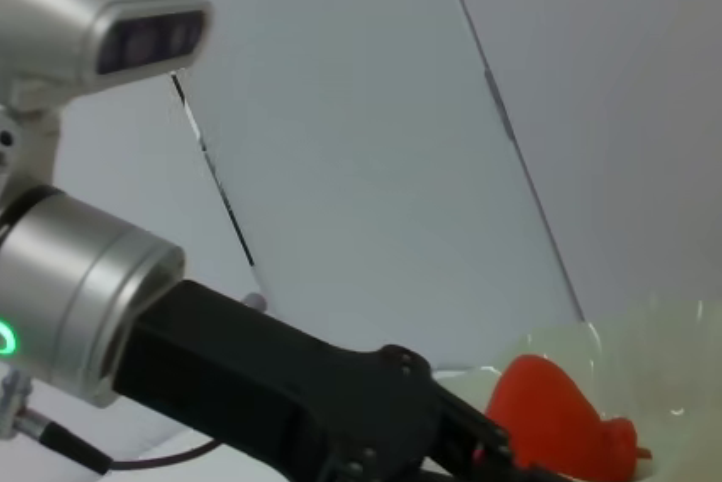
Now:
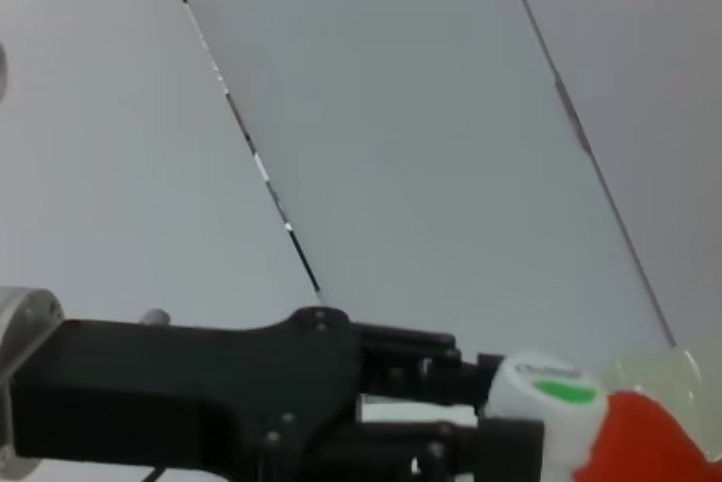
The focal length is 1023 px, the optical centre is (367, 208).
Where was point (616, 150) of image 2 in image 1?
[537, 138]
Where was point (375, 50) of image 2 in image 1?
[317, 32]
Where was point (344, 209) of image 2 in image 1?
[281, 184]
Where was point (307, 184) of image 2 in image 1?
[246, 158]
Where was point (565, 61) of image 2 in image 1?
[494, 54]
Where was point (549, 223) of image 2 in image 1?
[474, 204]
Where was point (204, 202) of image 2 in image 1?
[144, 172]
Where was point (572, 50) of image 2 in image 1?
[501, 43]
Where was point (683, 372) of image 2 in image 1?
[587, 343]
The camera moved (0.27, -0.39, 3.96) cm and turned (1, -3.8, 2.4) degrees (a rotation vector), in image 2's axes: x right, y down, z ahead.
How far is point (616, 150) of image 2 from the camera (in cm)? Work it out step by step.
In image 1: (537, 138)
Lens distortion: small
Corrected for the turn = (537, 138) rotated by (-1, 3.8, -2.4) degrees = (605, 147)
Shift in x = 605 - 616 = -11 px
Pixels from centre = 605 - 367 = 238 px
Depth = (focal length * move right - pixels from centre * move ahead) / shift = (1023 * 0.27 - 238 * 3.96) / (-11) = (276.21 - 942.48) / (-11) = -666.27 / (-11) = 60.6 cm
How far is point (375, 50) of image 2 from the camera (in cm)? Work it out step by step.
In image 1: (317, 32)
Lens distortion: small
Corrected for the turn = (317, 32) rotated by (-1, 3.8, -2.4) degrees = (378, 51)
Shift in x = 378 - 375 = 3 px, too small to triangulate
Estimated depth: about 74.2 cm
